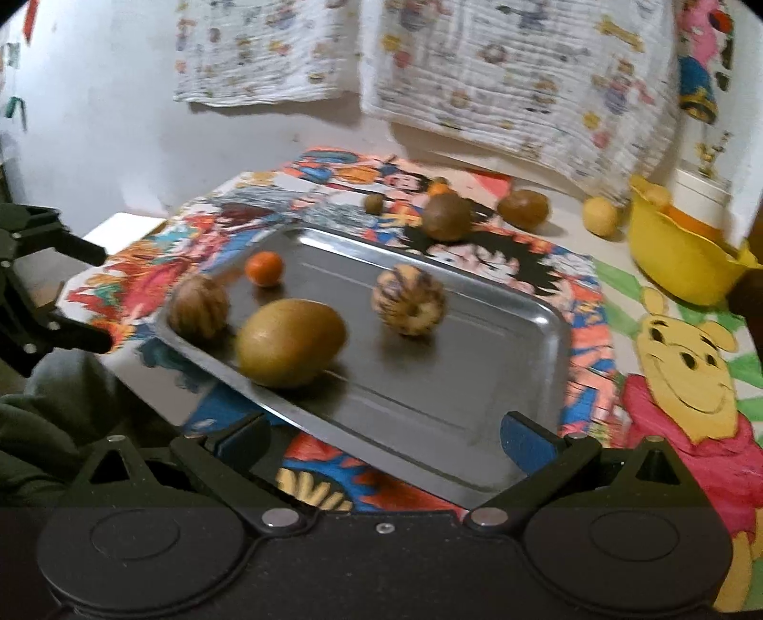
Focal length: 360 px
Taking horizontal pixel position as a number rising toward the right, does the orange fruit near (263, 267) score higher than the striped melon-like fruit near (409, 300)? Answer: no
Someone meant to say 'the left one' of the striped melon-like fruit near (409, 300) and the orange fruit near (263, 267), as the camera sees them, but said 'the right one' by mistake. Which did they intend, the orange fruit near (263, 267) or the striped melon-like fruit near (409, 300)? Answer: the orange fruit
